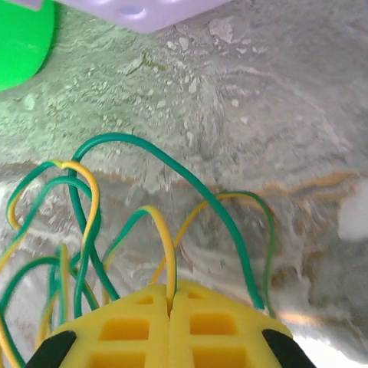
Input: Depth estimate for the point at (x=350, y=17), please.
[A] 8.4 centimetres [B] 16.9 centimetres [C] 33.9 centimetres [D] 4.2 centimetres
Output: A
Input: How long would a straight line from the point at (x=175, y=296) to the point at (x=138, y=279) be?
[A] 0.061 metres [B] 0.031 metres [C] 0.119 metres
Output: A
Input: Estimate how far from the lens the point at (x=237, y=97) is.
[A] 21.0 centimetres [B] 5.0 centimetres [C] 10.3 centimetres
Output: C
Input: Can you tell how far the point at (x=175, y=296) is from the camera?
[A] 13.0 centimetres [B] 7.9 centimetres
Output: B
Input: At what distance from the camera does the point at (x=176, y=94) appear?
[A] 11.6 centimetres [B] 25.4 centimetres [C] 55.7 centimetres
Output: A
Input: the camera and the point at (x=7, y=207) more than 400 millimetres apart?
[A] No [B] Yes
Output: A
